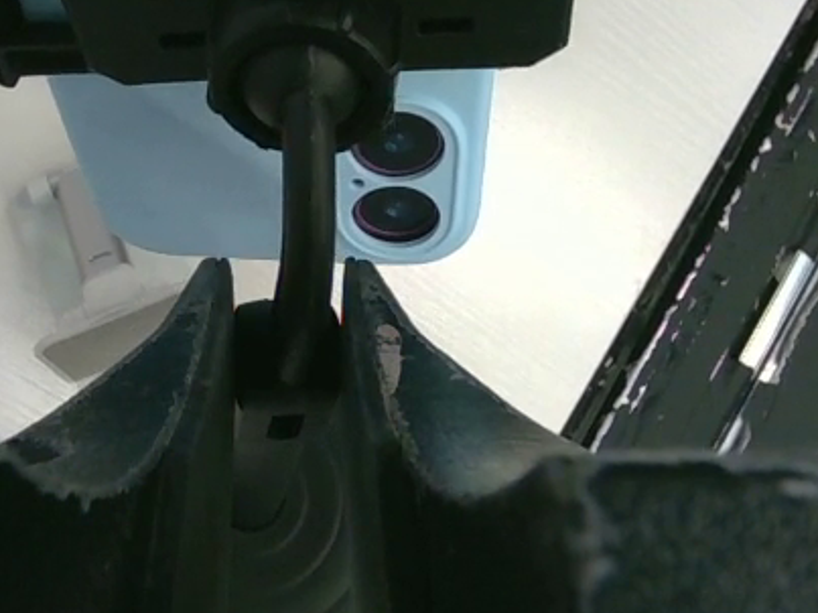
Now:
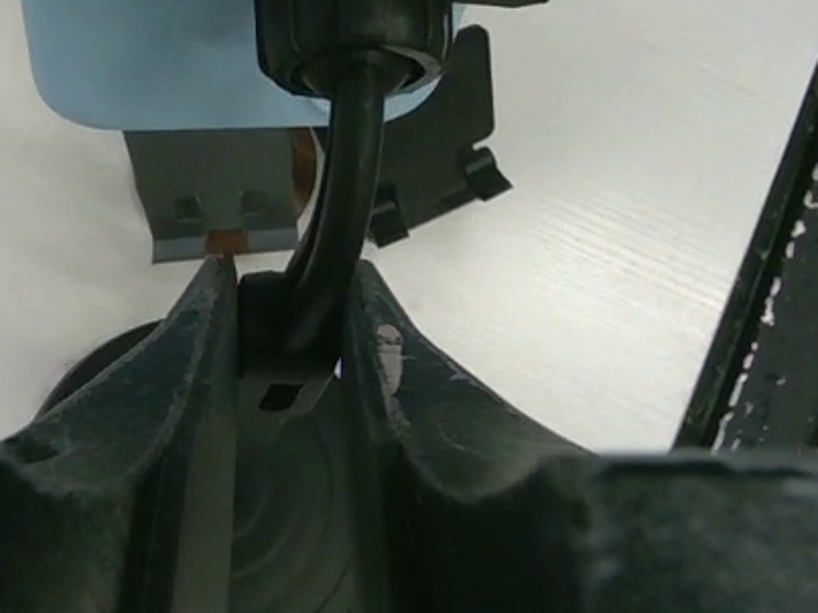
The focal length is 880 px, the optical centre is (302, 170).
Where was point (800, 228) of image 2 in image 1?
[767, 145]
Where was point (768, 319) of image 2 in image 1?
[724, 225]
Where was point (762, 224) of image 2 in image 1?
[731, 140]
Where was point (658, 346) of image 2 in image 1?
[624, 235]
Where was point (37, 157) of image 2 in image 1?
out of view
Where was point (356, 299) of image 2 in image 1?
on the gripper
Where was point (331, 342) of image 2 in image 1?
on the gripper
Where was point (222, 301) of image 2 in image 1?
on the gripper
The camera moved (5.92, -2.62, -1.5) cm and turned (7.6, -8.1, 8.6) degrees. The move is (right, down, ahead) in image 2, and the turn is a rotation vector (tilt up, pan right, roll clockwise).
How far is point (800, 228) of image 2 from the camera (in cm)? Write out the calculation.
In image 1: (767, 145)
Lens distortion: small
Without the rotation = (767, 145) rotated by (-7.6, 8.1, -8.6) degrees = (939, 179)
Disparity in x = 939 − 800 = 139 px
Pixels from centre = 939 − 302 = 637 px
Depth = (focal length × move right − pixels from centre × move ahead) / disparity = (880 × 5.92 − 637 × (-1.5)) / 139 = (5209.6 − (-955.5)) / 139 = 6165.1 / 139 = 44.4 cm
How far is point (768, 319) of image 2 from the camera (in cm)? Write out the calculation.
In image 1: (724, 225)
Lens distortion: small
Without the rotation = (724, 225) rotated by (-7.6, 8.1, -8.6) degrees = (909, 273)
Disparity in x = 909 − 768 = 141 px
Pixels from centre = 909 − 302 = 607 px
Depth = (focal length × move right − pixels from centre × move ahead) / disparity = (880 × 5.92 − 607 × (-1.5)) / 141 = (5209.6 − (-910.5)) / 141 = 6120.1 / 141 = 43.4 cm
